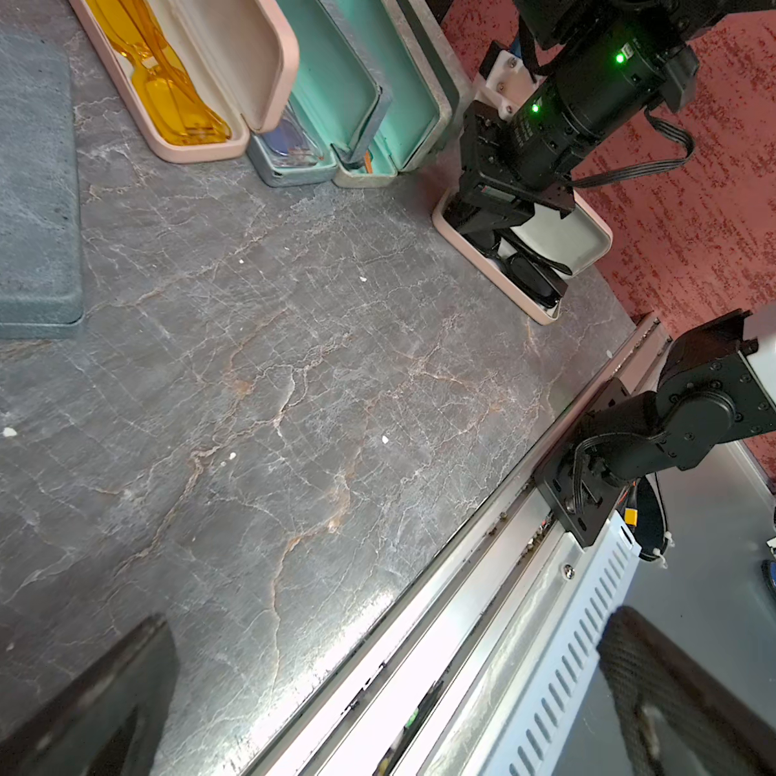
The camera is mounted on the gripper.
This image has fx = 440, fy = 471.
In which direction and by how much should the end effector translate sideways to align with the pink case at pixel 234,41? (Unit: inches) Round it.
Left: 5 in.
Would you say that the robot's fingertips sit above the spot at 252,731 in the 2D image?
Yes.
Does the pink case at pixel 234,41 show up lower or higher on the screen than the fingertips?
Higher.
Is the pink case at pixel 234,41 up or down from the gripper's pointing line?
Up.
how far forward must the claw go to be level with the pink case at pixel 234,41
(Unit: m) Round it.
0.33 m.
